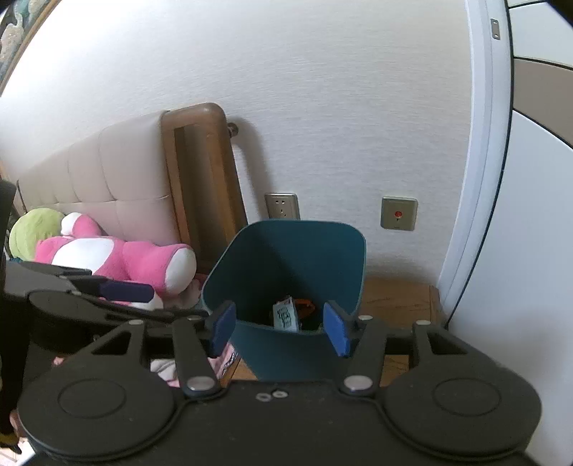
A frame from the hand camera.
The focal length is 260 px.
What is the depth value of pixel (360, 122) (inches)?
approx. 18.6 inches
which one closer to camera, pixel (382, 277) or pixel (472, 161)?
pixel (472, 161)
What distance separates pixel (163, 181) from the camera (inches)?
approx. 23.9 inches
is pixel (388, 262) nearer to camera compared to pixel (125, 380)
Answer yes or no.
no
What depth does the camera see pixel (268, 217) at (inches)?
approx. 27.8 inches
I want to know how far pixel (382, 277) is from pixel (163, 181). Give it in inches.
approx. 25.1 inches
